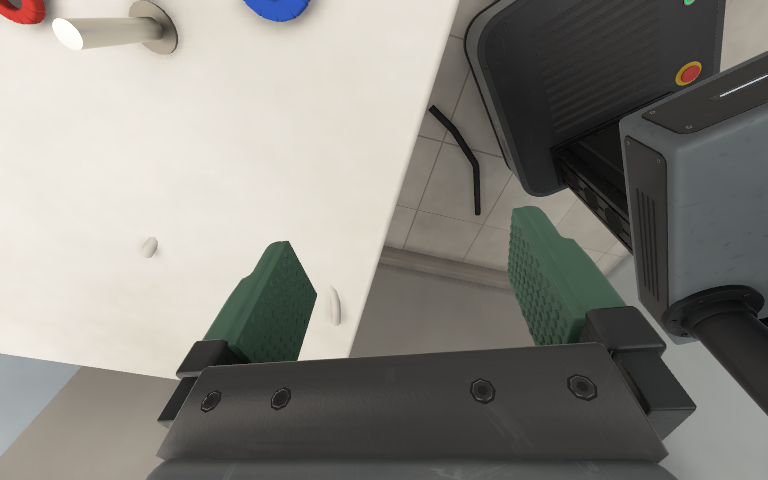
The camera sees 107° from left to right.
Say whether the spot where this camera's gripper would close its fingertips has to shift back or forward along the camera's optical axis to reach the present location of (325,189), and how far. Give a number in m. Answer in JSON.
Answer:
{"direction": "forward", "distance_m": 0.195}

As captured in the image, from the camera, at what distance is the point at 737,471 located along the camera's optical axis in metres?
0.834

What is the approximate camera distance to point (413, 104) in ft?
0.869

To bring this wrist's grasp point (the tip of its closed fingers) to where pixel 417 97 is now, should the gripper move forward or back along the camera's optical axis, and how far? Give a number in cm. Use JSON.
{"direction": "forward", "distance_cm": 13.0}

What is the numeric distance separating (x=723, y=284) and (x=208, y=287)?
0.652 metres

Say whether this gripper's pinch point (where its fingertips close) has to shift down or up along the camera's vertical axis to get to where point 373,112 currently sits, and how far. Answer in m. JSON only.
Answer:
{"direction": "up", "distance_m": 0.130}

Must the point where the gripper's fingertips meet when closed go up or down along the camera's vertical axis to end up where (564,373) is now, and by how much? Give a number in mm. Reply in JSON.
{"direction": "down", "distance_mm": 18}

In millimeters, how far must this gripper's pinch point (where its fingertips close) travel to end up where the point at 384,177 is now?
198

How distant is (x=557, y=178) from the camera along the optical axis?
32.20 inches

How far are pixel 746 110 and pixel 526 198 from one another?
39.09 inches

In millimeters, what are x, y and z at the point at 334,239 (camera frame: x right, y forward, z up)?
(-65, 372, 1)

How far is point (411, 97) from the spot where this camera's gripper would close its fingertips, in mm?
191

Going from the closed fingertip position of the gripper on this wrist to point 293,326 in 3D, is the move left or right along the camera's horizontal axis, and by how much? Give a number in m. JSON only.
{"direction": "left", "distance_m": 0.046}

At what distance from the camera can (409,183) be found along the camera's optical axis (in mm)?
1132

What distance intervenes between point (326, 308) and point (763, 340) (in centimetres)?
49.7

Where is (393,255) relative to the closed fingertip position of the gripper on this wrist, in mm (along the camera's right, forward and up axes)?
(36, 1170, -63)

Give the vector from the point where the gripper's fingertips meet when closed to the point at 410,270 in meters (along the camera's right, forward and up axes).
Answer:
(0.115, 1.180, -0.133)

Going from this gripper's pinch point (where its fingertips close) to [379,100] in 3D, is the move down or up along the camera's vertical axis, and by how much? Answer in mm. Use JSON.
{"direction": "up", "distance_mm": 138}

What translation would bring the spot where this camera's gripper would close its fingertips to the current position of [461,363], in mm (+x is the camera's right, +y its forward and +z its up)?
(9, -70, -18)

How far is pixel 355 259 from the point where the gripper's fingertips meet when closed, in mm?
266
